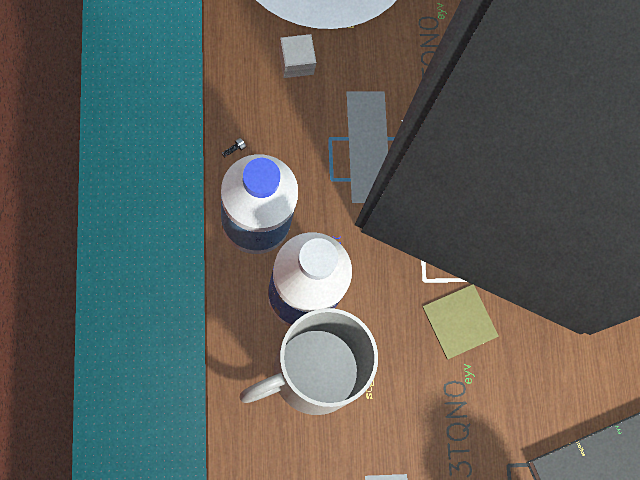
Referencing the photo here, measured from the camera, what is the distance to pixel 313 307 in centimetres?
76.0

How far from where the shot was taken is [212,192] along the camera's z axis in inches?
34.99

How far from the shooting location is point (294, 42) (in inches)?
35.48

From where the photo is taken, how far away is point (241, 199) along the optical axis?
0.773 meters

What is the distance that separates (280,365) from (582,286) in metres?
0.253

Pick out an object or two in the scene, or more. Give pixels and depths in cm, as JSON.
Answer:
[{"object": "mug", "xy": [321, 363], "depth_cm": 85.6}, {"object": "tile", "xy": [460, 321], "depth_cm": 87.9}]

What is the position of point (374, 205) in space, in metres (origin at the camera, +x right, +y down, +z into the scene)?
(0.047, -0.030, 0.818)

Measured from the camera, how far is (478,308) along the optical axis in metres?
0.884

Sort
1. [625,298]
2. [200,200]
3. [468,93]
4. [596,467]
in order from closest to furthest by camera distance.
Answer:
[468,93] → [625,298] → [596,467] → [200,200]

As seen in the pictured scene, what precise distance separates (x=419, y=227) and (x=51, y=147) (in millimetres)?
881

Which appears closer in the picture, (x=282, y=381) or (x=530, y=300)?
(x=282, y=381)

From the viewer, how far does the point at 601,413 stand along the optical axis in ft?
2.871

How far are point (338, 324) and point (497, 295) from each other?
6.79 inches

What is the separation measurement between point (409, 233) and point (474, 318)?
0.368 feet

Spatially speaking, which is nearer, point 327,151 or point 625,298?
point 625,298

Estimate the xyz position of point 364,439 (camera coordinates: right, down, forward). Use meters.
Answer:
(0.040, 0.179, 0.848)

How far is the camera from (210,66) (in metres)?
0.919

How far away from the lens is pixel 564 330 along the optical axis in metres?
0.891
